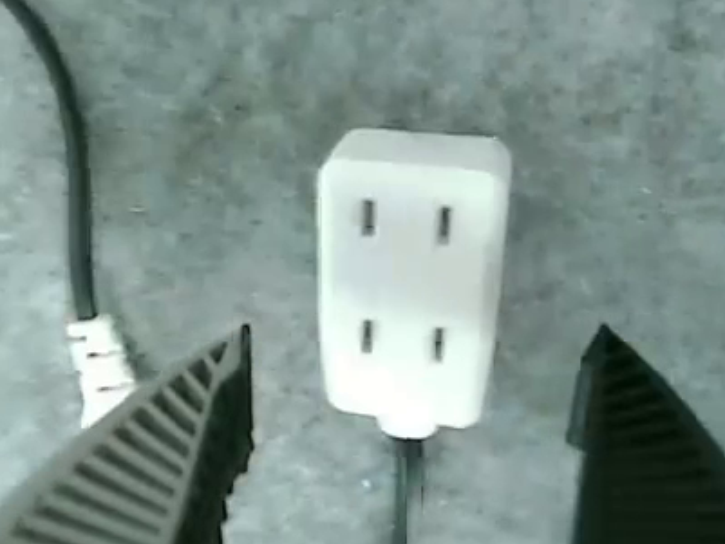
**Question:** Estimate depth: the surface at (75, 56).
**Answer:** Approximately 14.6 centimetres

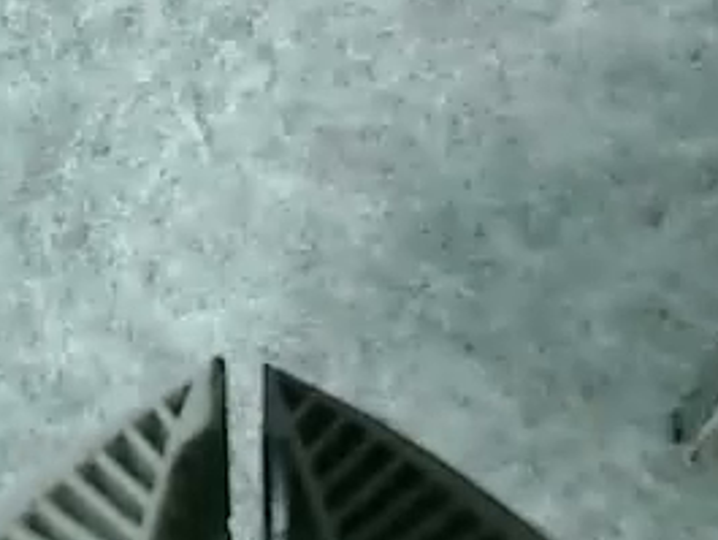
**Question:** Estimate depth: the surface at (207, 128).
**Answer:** Approximately 15.3 centimetres

